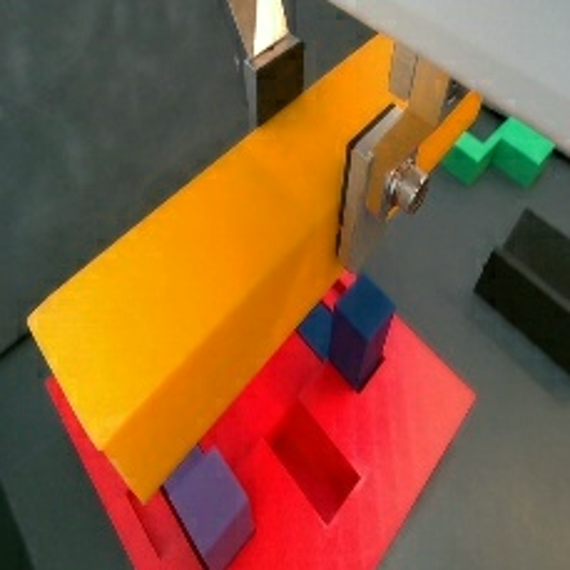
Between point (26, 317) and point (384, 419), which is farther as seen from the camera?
point (26, 317)

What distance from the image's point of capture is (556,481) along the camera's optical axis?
314 mm

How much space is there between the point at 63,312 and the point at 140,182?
32.8 cm

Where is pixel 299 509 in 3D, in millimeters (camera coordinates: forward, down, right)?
(253, 109, 10)

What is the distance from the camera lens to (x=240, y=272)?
125 millimetres

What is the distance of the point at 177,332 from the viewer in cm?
11.3

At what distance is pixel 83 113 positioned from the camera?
1.268ft

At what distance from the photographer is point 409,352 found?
30.8cm

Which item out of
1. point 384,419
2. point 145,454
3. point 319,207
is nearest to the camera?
point 145,454

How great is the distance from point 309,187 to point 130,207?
1.057 feet

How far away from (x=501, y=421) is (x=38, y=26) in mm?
503

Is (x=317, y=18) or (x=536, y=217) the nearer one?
(x=536, y=217)

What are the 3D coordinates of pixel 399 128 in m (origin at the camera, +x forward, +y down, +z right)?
(0.121, -0.037, 0.036)

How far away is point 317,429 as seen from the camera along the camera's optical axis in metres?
0.28

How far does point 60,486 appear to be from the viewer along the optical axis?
0.31m

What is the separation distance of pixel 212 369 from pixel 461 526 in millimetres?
266

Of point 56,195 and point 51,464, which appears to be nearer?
point 51,464

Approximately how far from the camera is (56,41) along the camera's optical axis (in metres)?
0.37

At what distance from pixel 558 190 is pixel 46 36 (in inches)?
23.03

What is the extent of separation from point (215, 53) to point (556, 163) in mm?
448

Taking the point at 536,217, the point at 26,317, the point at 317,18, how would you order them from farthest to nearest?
the point at 317,18 → the point at 536,217 → the point at 26,317

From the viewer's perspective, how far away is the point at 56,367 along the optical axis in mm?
107

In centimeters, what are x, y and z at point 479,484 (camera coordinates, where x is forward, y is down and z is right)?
(31.3, 12.1, 15.8)
